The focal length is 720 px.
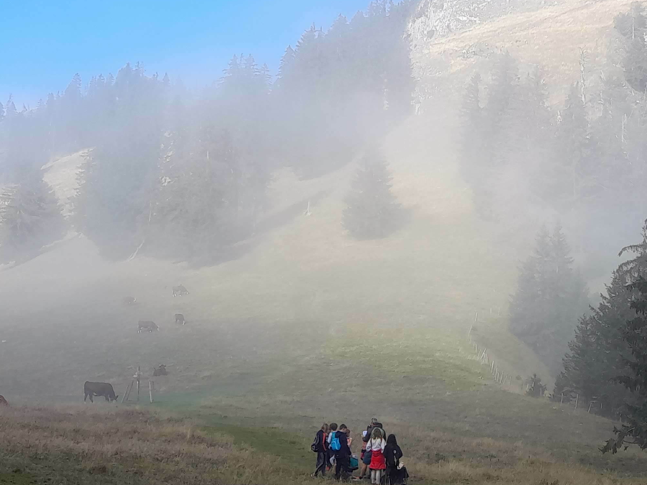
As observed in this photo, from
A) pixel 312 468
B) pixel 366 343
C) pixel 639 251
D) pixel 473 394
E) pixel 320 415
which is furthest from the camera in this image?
pixel 639 251

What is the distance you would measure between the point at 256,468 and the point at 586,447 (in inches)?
754

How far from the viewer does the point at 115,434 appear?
2625 centimetres

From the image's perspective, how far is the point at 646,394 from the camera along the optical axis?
29.7 metres

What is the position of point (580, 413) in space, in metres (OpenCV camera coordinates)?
(15.39, 10.17, 43.02)

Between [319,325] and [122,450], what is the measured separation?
4405cm

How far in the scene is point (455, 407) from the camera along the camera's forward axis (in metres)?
44.4

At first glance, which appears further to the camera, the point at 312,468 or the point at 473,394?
the point at 473,394

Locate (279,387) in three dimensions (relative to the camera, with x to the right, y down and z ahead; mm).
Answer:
(-2802, 9572, 49403)

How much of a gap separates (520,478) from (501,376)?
31483mm

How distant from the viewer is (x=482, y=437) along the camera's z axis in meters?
34.6

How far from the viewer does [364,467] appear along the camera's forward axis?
73.9ft

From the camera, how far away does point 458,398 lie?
4661 cm

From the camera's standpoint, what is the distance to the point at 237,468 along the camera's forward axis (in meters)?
20.9

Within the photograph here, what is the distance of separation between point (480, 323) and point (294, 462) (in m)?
44.5

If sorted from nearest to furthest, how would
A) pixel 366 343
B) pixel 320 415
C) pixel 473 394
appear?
pixel 320 415, pixel 473 394, pixel 366 343

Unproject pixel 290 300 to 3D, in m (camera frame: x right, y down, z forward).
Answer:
(-3.12, 5.69, 73.88)

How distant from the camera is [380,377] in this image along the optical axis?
169 ft

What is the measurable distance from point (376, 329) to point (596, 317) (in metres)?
24.1

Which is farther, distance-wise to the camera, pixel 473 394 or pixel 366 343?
pixel 366 343

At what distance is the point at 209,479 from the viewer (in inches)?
728

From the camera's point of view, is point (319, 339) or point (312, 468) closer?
point (312, 468)

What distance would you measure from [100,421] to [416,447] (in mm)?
12837
